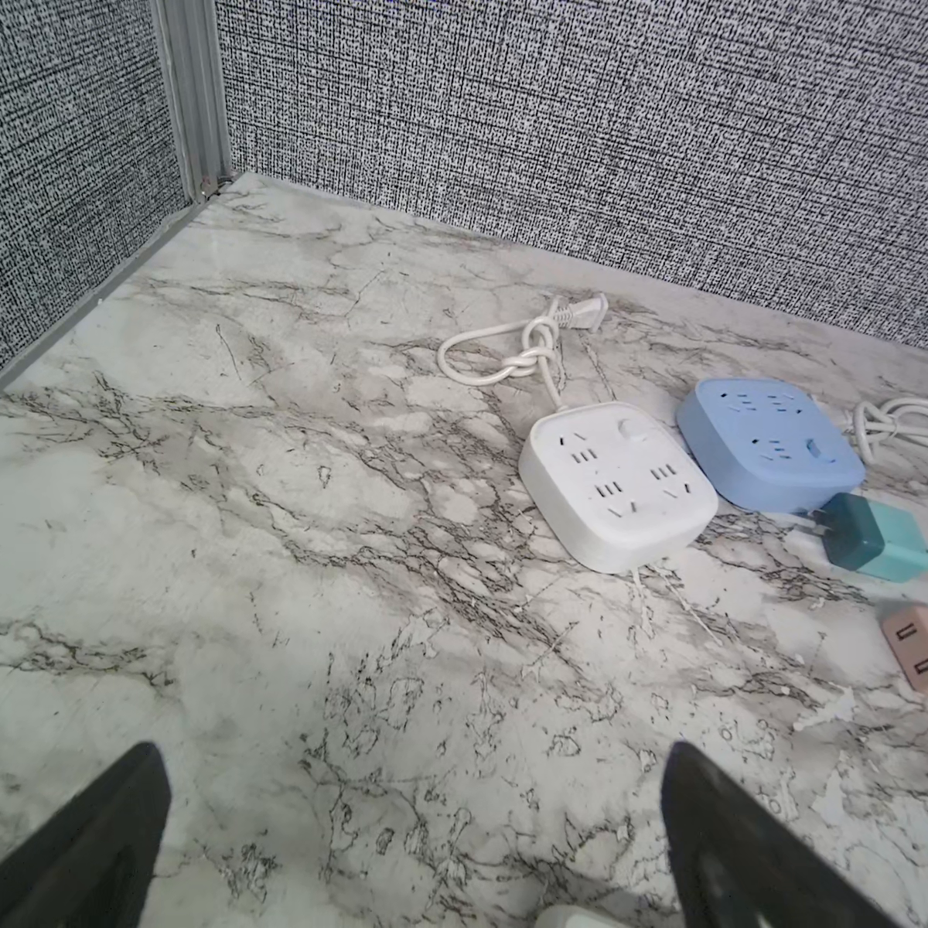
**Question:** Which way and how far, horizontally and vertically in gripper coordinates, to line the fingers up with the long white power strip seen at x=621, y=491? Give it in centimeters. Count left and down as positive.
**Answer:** -12.6, 5.5

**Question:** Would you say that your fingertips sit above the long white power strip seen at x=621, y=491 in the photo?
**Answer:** No.

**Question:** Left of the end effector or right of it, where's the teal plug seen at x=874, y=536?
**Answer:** right

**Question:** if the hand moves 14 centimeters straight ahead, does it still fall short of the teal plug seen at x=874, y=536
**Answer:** Yes.

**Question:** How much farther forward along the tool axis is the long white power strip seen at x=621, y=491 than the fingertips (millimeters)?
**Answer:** 203

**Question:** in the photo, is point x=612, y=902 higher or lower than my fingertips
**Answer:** Lower.

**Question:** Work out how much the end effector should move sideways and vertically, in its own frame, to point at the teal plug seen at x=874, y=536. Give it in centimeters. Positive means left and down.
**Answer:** -28.3, 8.2

